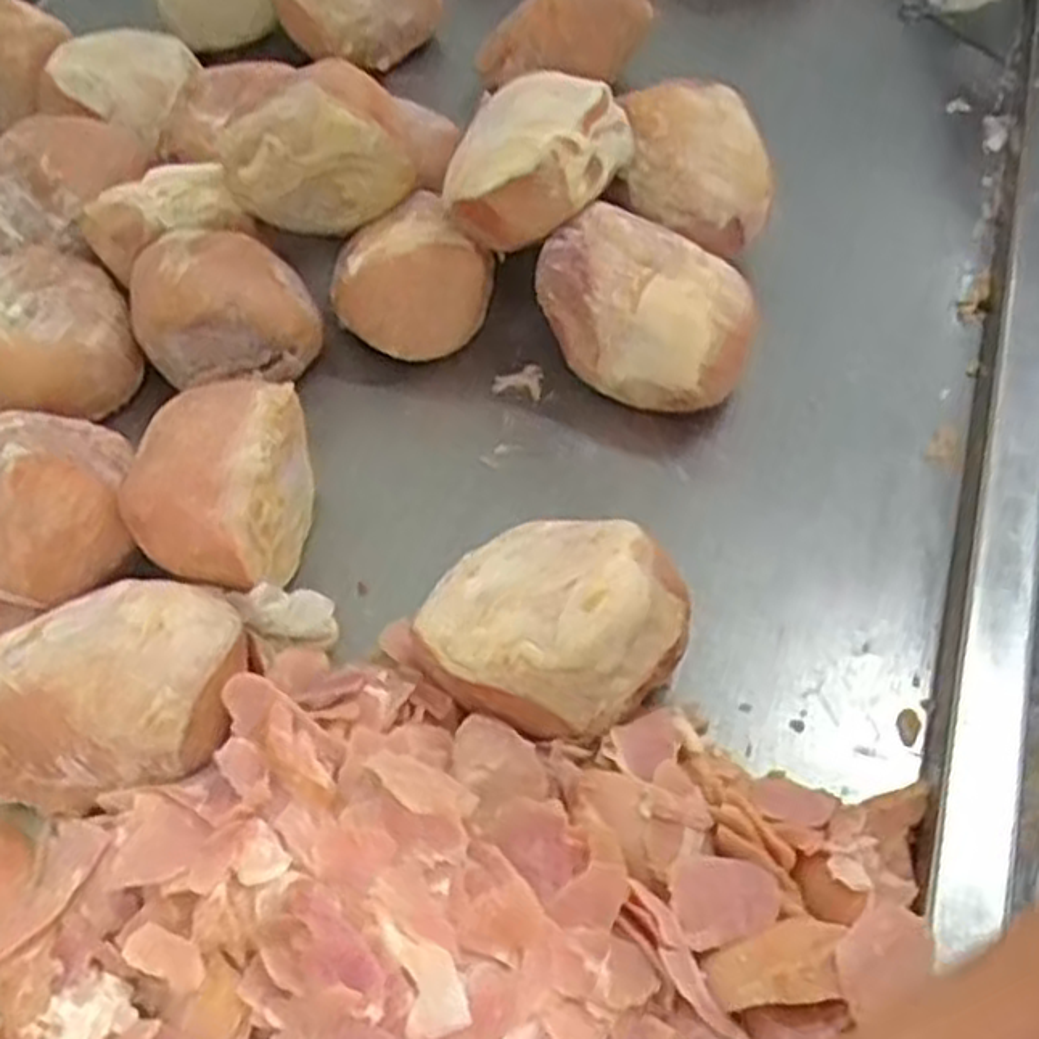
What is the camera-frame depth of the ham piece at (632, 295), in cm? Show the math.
Edge pixels: (536, 263), (744, 367)
Actual size across the view ≈ 16.1 cm
Size in pixels = √((744 − 536)² + (367 − 263)²) = 233 px
Focal length ≈ 1070 px
Depth = focal length × actual size ÷ size in pixels = 1070 × 16.1 ÷ 233 = 73.9 cm
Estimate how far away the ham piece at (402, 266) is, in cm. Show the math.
Edge pixels: (358, 339), (468, 237)
Actual size across the view ≈ 11.1 cm
Size in pixels = √((468 − 358)² + (339 − 237)²) = 150 px
Depth = focal length × actual size ÷ size in pixels = 1070 × 11.1 ÷ 150 = 79.2 cm
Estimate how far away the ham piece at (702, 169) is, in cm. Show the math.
Edge pixels: (714, 81), (714, 254)
Actual size across the view ≈ 12.9 cm
Size in pixels = 254 − 81 = 173 px
Depth = focal length × actual size ÷ size in pixels = 1070 × 12.9 ÷ 173 = 79.8 cm
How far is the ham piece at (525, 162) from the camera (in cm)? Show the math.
Edge pixels: (453, 220), (611, 90)
Actual size across the view ≈ 14.1 cm
Size in pixels = √((611 − 453)² + (220 − 90)²) = 205 px
Depth = focal length × actual size ÷ size in pixels = 1070 × 14.1 ÷ 205 = 73.6 cm
